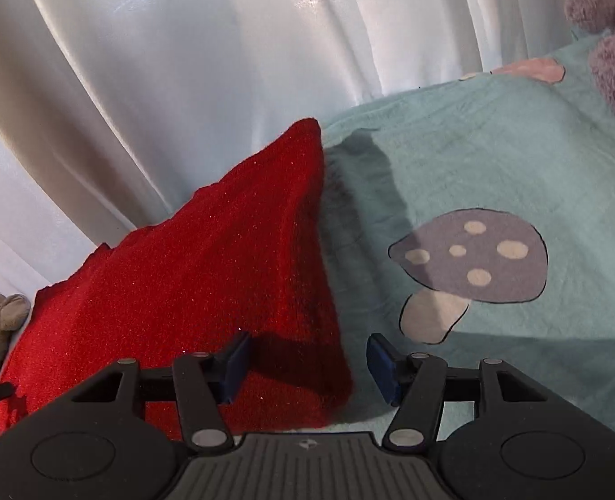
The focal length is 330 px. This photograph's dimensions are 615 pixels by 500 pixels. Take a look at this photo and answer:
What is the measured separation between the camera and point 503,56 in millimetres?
354

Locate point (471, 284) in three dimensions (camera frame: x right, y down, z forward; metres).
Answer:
(0.091, 0.018, 0.168)

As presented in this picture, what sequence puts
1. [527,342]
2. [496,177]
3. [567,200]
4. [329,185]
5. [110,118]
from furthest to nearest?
1. [110,118]
2. [329,185]
3. [496,177]
4. [567,200]
5. [527,342]

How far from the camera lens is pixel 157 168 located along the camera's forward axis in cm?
41.9

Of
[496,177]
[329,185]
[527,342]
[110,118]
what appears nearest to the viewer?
[527,342]

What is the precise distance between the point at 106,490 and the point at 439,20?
1.579 ft

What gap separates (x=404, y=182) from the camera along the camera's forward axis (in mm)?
246

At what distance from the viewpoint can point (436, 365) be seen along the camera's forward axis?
0.087m

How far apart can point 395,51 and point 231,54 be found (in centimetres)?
20.2

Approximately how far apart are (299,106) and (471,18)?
267mm

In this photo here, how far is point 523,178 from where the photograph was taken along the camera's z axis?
19.3cm

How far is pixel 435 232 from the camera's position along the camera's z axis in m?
0.203

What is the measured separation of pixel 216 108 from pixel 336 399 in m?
0.375

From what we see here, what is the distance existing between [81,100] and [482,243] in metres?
0.465

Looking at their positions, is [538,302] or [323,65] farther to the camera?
[323,65]

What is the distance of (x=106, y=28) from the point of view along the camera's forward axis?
0.271 meters

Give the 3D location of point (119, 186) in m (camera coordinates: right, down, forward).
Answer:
(-0.277, -0.095, 0.429)

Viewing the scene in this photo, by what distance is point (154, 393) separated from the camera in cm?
8.3

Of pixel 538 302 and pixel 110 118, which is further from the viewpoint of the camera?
pixel 110 118

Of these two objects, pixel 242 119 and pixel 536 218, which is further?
pixel 242 119

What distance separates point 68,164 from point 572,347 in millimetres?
558

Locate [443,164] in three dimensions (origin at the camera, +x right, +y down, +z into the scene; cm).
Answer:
(10.5, -6.7, 23.9)

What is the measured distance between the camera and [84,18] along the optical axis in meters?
0.252
